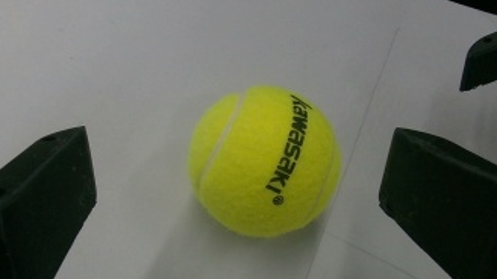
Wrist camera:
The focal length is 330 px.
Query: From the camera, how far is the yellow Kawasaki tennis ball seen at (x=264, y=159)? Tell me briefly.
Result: I'd estimate 119 mm.
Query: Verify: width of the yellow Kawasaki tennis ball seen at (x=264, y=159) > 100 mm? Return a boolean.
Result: false
